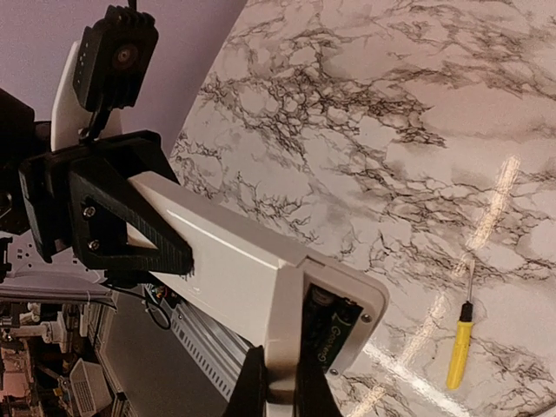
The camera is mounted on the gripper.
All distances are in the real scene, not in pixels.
Please give distance of the spot at x=317, y=284 from the spot at x=148, y=34.
About 14.0 cm
Need the camera-distance difference: the spot at x=246, y=79 minus the spot at x=295, y=382.
About 48.2 cm
What's the z-distance of the spot at x=148, y=232 from the camera?
About 13.0 cm
